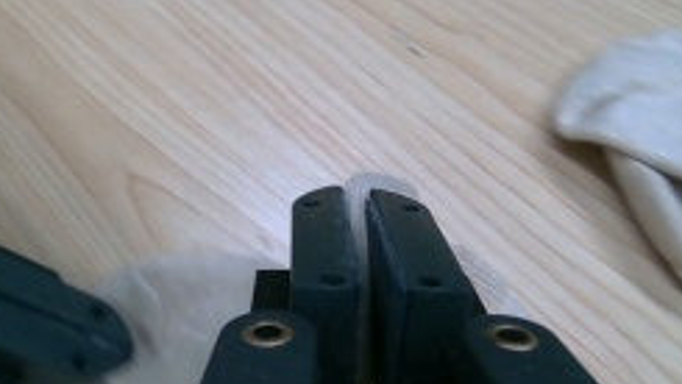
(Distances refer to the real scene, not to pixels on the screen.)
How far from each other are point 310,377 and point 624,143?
143mm

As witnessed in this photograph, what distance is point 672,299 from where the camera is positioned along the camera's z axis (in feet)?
0.54

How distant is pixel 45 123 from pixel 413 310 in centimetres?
14.9

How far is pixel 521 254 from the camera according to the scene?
169mm

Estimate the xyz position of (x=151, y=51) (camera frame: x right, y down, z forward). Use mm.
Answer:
(-64, -47, 203)

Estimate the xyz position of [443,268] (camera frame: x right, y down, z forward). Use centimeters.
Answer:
(1.3, 1.0, 7.6)

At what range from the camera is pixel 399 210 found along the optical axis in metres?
0.09

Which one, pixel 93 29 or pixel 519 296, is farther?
pixel 93 29

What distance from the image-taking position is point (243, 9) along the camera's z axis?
0.22m

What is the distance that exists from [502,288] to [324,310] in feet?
0.33

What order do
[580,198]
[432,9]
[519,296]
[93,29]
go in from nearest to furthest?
[519,296] < [580,198] < [93,29] < [432,9]

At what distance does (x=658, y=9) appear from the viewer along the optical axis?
251 millimetres

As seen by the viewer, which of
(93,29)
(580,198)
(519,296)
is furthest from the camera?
(93,29)

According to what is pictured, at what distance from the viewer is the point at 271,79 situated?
0.660 feet

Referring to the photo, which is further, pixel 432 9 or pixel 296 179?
pixel 432 9

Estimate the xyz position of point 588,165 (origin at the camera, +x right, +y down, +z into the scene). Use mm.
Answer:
(76, -8, 193)

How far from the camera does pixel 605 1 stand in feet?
0.82

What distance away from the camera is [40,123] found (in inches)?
7.01

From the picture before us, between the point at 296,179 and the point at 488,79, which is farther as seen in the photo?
the point at 488,79

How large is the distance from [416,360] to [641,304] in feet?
0.38

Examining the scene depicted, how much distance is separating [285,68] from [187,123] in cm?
4.0

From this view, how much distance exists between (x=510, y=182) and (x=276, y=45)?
0.09m

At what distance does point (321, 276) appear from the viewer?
0.07 metres
